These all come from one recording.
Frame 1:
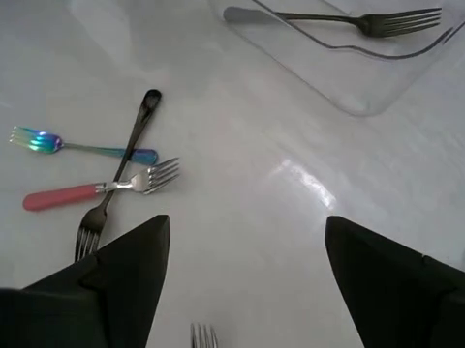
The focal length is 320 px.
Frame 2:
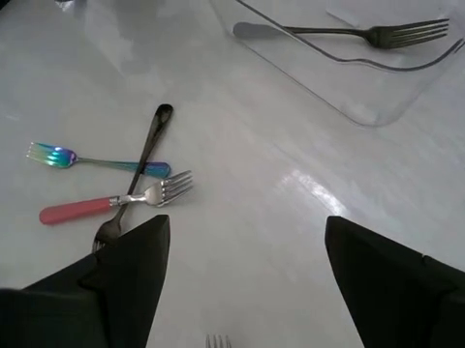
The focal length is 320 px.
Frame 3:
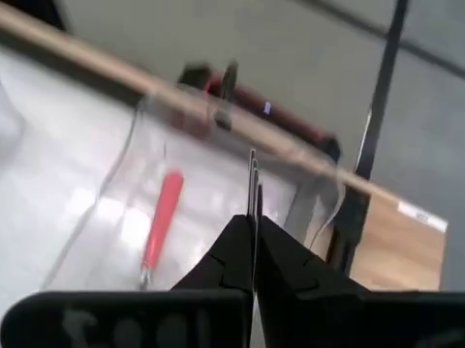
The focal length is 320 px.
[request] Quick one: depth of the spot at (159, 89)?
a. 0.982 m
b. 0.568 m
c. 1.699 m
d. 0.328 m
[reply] d
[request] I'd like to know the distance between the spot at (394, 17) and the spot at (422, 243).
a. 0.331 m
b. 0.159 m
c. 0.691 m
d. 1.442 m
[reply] d
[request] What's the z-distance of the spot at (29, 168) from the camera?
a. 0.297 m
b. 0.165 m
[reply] a
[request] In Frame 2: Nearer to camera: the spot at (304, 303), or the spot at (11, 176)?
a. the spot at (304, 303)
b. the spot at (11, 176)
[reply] a
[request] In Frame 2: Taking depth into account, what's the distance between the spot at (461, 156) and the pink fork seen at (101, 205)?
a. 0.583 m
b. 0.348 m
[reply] b
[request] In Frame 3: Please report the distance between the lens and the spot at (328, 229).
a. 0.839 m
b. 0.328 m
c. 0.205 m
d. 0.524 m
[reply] b
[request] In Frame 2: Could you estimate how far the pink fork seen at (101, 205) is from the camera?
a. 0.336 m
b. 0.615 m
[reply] a
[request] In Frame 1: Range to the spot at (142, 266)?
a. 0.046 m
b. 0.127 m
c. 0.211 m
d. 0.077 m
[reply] d
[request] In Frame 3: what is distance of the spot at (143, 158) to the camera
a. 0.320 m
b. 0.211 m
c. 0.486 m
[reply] a
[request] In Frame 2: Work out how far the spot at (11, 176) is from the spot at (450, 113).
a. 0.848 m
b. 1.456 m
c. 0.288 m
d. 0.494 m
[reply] d
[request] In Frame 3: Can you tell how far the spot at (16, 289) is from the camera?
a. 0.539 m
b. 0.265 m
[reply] b
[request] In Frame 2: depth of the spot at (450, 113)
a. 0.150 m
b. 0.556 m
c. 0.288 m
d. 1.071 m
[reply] c
